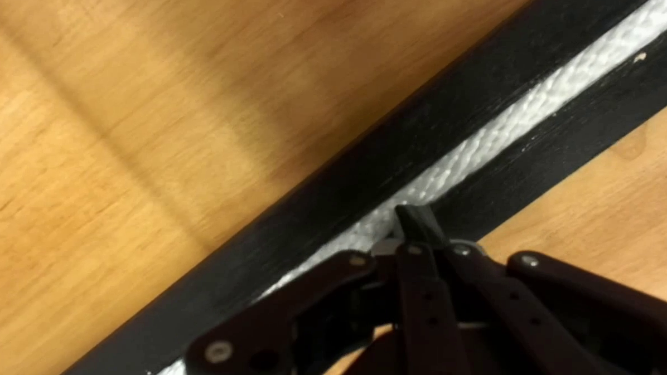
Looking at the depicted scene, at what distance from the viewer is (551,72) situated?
6.26 inches

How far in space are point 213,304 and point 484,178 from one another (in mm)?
131

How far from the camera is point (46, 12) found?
0.206 metres

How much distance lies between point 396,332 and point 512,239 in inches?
6.53

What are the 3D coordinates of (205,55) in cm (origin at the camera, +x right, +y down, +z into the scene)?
(-6.5, -6.7, 21.1)

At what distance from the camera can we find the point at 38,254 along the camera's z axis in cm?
23.8

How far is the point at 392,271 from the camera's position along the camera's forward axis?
0.406 ft

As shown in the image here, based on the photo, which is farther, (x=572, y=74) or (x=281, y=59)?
(x=281, y=59)

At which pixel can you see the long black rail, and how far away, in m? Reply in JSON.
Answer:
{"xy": [345, 198], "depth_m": 0.172}

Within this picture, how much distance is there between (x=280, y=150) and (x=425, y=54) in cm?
9.1

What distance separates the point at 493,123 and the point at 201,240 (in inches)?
6.59

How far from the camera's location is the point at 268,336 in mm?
90

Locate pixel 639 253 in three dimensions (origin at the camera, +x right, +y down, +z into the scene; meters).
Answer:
(0.181, 0.039, 0.237)

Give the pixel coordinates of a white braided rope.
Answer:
[463, 162]

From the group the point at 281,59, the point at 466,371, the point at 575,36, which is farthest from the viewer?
the point at 281,59

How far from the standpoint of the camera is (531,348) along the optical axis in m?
0.078

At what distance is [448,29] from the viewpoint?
20.7 centimetres

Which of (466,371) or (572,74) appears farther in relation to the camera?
(572,74)

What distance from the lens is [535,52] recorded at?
15.7 cm
